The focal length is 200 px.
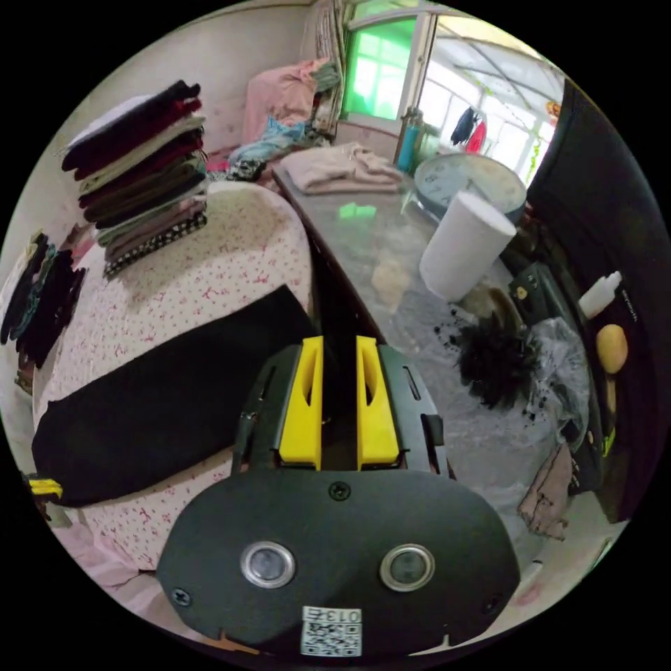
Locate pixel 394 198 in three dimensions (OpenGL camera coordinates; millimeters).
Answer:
(239, 554, -626)

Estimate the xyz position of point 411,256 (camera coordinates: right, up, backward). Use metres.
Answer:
(0.209, 0.228, -0.475)

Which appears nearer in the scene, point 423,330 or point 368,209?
point 423,330

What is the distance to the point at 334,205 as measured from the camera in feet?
1.82

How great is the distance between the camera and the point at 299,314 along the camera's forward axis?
398mm

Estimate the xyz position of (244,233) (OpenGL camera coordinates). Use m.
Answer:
(-0.285, 0.346, -0.536)

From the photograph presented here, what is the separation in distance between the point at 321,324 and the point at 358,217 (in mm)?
368

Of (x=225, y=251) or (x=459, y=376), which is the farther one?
(x=225, y=251)

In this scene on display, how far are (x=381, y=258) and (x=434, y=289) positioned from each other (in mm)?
149

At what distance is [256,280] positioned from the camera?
0.45 meters

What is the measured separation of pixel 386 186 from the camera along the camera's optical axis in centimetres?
62.1

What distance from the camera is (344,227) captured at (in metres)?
0.50

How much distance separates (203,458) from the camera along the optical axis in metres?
0.27

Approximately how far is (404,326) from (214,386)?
38.5 cm

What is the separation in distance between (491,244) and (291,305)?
41.6 centimetres

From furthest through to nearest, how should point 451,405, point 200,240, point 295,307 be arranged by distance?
point 200,240
point 295,307
point 451,405

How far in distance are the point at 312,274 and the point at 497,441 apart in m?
0.57

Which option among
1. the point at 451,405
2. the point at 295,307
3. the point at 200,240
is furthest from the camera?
the point at 200,240

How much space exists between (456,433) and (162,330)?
2.216ft

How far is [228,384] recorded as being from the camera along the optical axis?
0.33 metres

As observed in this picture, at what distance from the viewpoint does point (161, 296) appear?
413 mm

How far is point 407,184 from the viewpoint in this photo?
734 millimetres

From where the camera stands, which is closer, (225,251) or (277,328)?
(277,328)
